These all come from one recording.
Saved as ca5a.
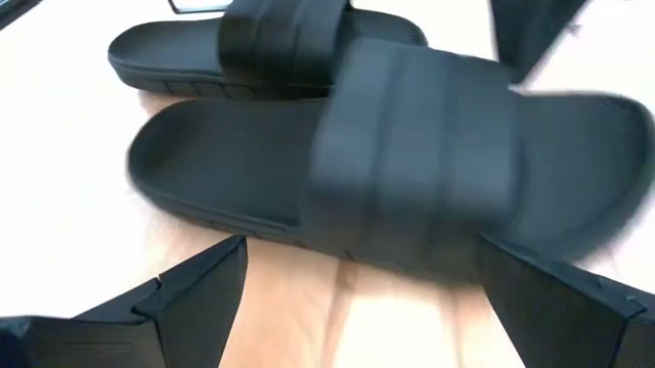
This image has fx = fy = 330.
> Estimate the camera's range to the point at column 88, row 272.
about 7.0 inches
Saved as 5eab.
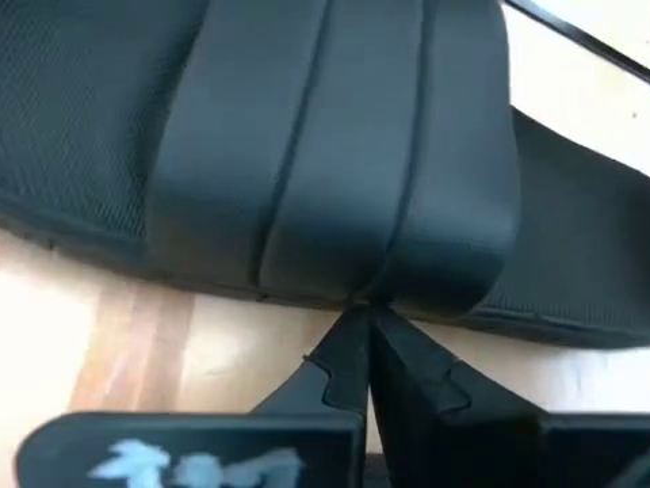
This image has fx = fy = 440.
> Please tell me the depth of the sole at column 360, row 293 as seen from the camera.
about 4.2 inches
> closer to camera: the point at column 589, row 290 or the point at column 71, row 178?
the point at column 71, row 178
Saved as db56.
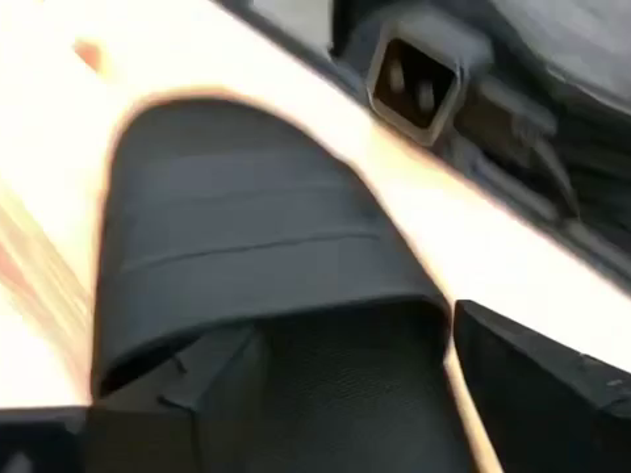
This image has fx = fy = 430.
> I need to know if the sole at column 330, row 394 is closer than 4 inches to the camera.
no
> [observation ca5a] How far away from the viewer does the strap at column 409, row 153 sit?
about 4.9 inches
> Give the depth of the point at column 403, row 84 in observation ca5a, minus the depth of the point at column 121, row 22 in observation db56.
-4.6 inches
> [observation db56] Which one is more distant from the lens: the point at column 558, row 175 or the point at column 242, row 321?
the point at column 558, row 175
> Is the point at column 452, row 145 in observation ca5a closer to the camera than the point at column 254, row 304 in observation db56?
no
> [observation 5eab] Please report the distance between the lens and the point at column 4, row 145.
about 3.8 inches
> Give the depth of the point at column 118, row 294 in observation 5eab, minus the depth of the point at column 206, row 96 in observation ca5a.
-5.8 inches
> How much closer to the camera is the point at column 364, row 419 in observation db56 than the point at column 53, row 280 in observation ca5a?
1.9 inches
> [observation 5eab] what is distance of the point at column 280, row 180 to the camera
about 3.5 inches
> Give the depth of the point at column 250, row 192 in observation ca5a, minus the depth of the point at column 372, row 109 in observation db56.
-2.0 inches
